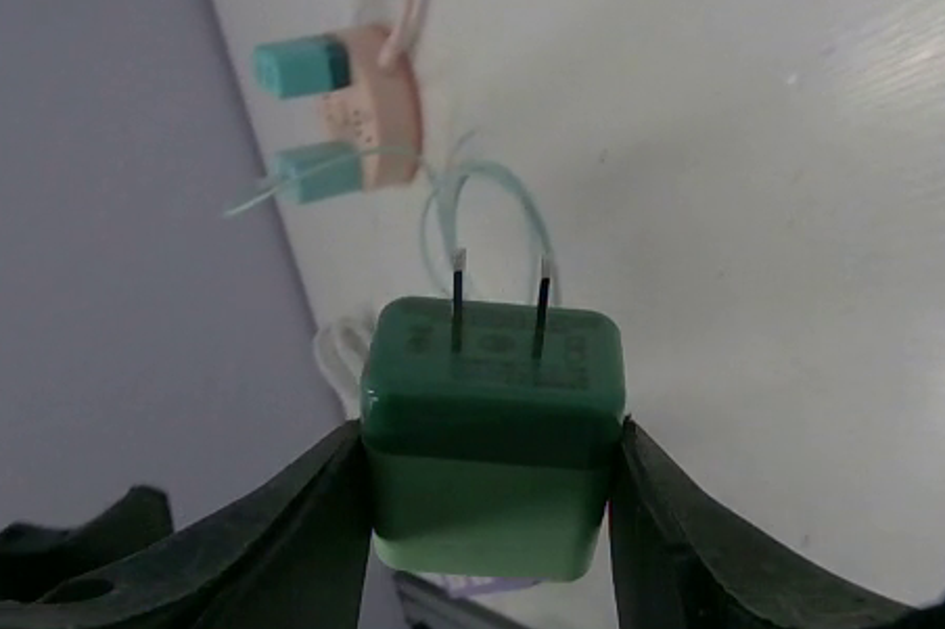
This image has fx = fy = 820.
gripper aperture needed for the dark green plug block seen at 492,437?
3.9 cm.

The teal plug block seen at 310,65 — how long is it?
5.4 cm.

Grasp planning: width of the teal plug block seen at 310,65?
3.0 cm.

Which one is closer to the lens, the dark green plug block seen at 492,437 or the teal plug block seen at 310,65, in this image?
The dark green plug block.

